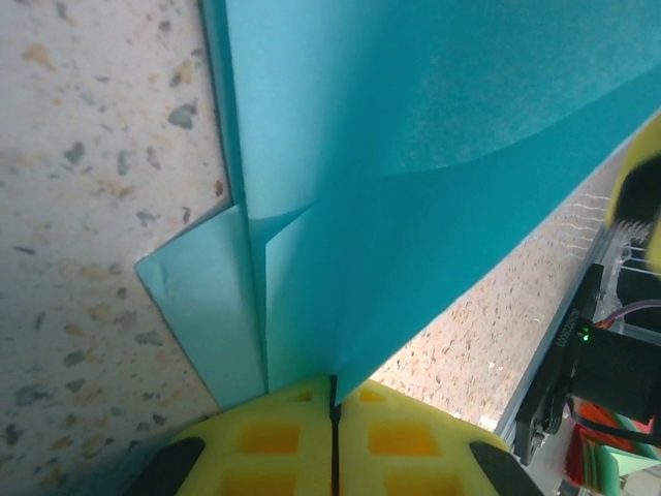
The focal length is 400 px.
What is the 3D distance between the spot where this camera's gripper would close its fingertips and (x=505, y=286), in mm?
128

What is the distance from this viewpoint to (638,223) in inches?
3.18

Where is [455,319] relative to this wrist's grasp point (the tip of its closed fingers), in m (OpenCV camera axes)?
(0.046, -0.007, 0.058)

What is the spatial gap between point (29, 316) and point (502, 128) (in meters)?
0.086

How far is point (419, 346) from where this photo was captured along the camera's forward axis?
13.3cm

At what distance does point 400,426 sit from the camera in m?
0.068

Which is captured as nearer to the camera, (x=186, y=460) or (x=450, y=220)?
(x=186, y=460)

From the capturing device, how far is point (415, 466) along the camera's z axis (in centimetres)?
5.6

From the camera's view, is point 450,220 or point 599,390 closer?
point 450,220

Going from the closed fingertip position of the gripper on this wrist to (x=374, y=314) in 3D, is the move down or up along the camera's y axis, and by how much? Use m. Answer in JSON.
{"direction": "up", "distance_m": 0.020}

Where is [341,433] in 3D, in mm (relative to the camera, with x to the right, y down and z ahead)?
(2, 30, 64)

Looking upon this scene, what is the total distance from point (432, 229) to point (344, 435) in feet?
0.141

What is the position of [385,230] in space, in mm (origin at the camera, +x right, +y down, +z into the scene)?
(12, -3, 84)

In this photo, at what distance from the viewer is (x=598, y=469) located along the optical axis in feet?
2.083

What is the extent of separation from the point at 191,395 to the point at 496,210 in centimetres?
6.6

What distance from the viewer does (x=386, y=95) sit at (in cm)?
7.7

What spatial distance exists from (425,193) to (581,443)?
754mm

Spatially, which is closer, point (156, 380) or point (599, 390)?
point (156, 380)

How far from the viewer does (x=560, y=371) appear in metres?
0.320

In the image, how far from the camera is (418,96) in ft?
0.260

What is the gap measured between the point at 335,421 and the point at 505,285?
14.8 cm

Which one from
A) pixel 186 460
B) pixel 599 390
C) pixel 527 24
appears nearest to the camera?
pixel 186 460

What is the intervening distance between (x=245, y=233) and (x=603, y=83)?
75 millimetres

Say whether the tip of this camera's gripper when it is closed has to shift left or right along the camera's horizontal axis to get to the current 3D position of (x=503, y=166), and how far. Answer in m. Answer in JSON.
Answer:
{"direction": "right", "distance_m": 0.034}

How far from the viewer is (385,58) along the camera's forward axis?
0.074m

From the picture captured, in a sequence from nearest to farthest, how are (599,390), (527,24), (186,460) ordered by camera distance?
(186,460) < (527,24) < (599,390)

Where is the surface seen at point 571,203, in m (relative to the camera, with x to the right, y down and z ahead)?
(0.157, -0.029, 0.260)
